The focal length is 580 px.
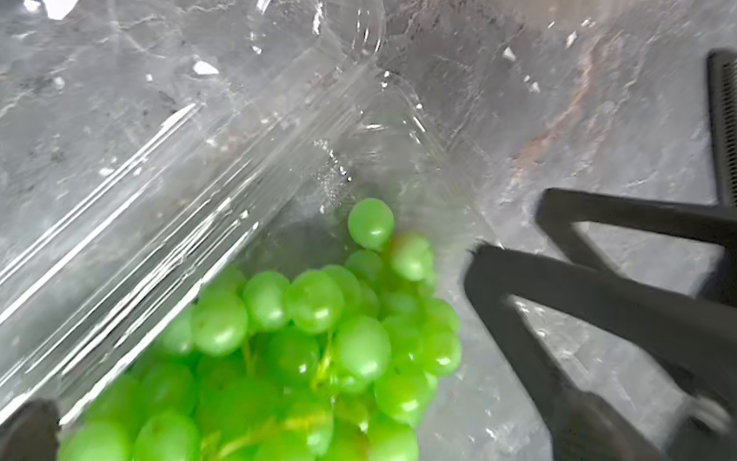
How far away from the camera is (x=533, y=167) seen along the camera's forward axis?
0.312m

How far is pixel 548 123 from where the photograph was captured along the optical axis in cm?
31.4

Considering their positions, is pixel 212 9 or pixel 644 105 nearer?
pixel 212 9

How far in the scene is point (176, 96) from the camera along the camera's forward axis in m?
0.206

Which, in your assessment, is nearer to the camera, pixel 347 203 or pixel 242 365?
pixel 242 365

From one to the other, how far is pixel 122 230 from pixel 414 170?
130 millimetres

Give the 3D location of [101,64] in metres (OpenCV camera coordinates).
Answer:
(-0.094, -0.054, 0.190)

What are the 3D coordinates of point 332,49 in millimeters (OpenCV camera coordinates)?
(-16, -72, 239)

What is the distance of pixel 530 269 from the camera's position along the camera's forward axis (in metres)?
0.171

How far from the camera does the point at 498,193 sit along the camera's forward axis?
0.987 ft

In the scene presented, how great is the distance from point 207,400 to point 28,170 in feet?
0.299

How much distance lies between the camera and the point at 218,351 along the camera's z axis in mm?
192

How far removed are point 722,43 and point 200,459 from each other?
15.59 inches

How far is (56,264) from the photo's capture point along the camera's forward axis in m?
0.194

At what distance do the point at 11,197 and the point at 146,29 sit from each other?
70 millimetres

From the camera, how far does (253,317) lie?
19.6 cm

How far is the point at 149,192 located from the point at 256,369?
7.0 cm

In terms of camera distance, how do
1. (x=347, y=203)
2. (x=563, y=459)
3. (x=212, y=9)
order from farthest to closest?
1. (x=347, y=203)
2. (x=212, y=9)
3. (x=563, y=459)

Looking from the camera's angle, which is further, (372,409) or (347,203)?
(347,203)

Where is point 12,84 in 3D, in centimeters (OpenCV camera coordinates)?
(-11.8, -4.4, 17.7)

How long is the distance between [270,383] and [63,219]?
0.284 feet

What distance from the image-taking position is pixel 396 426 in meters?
0.210

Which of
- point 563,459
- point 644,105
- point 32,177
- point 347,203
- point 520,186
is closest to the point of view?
point 563,459
